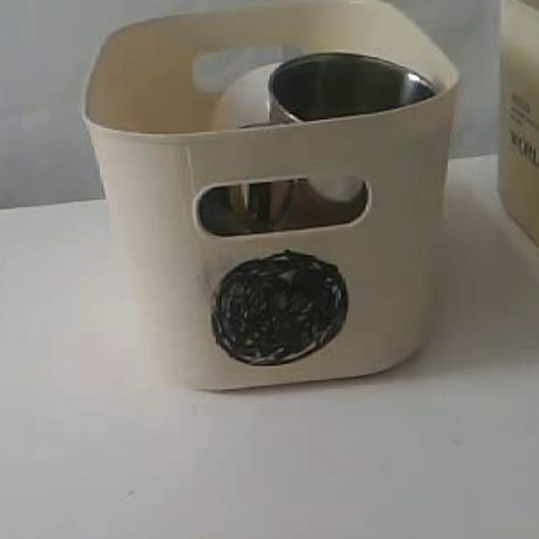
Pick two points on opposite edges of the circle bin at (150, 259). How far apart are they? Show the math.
Actual size: about 15.3 cm
Edge pixels: (112, 213), (447, 174)
Size in the image = sqrt((447 - 112)^2 + (213 - 174)^2) = 337 px
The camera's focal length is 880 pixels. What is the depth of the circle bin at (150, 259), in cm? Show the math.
Distance from the camera = focal length * actual size / size in the image = 880 * 15.3 / 337 = 40.0 cm
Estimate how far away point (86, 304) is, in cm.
57.5
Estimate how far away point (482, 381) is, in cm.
46.1
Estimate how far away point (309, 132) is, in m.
0.359
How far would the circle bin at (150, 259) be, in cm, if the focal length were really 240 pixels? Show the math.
Distance from the camera = focal length * actual size / size in the image = 240 * 15.3 / 337 = 10.9 cm
